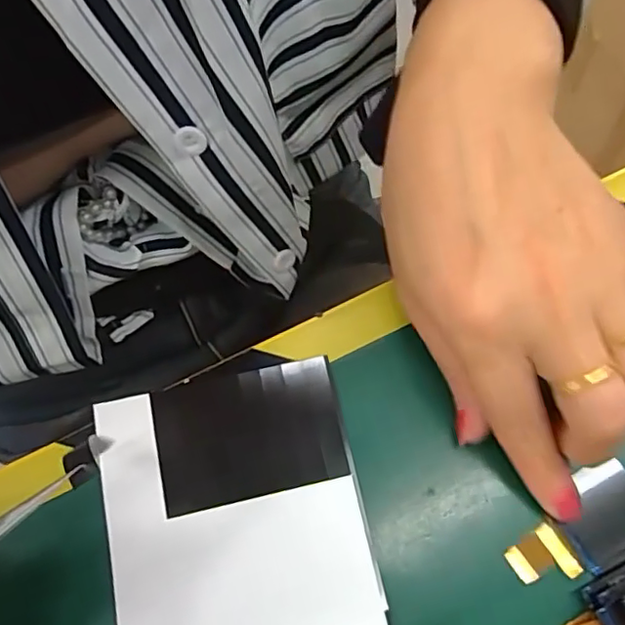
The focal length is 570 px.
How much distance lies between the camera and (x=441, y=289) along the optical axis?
167mm

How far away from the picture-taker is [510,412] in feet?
0.560

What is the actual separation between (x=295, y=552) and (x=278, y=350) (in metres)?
0.072

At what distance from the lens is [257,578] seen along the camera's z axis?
18.6cm

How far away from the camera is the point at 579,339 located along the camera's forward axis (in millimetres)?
157

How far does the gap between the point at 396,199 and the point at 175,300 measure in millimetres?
188

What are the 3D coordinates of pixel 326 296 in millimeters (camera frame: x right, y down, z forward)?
(11, -10, 404)

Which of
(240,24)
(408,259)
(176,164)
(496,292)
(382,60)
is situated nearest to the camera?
(496,292)

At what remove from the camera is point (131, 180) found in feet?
0.901

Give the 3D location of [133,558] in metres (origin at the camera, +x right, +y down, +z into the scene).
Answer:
(-0.059, 0.082, 0.187)

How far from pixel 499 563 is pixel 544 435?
4.8 cm

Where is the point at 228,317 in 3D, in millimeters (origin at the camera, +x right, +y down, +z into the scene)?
(-51, 4, 359)

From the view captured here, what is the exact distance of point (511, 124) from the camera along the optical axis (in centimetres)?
17.5

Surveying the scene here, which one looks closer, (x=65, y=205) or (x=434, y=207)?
(x=434, y=207)

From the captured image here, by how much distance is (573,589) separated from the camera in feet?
0.571

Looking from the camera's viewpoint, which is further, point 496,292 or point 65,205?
point 65,205

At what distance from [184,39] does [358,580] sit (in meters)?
0.193

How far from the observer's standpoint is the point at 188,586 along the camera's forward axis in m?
0.185

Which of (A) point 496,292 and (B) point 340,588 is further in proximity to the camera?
(B) point 340,588

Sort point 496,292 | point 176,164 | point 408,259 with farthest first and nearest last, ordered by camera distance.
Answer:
1. point 176,164
2. point 408,259
3. point 496,292

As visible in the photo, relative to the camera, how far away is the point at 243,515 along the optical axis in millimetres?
194

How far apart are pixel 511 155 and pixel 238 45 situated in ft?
0.347

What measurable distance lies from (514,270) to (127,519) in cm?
14.9
